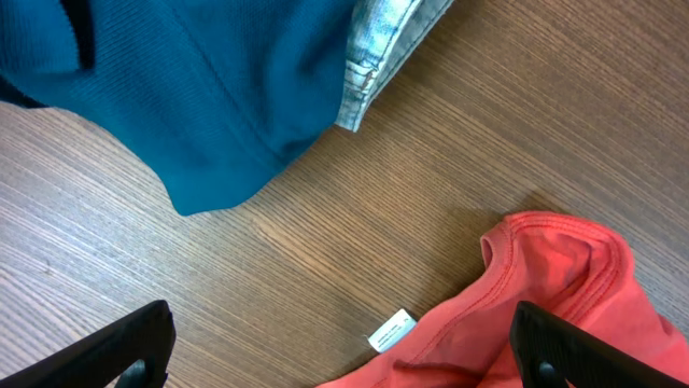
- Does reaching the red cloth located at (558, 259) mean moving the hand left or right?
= right
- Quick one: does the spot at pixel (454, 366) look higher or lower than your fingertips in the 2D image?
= lower
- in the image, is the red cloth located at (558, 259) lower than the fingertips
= no
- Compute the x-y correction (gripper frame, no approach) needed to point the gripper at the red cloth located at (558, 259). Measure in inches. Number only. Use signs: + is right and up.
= [+5.4, -2.4]
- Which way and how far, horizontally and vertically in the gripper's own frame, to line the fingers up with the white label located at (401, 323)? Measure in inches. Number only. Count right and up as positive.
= [+1.5, -4.3]
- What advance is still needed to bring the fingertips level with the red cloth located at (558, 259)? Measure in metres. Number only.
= 0.109
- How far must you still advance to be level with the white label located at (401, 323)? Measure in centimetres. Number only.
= 10.2
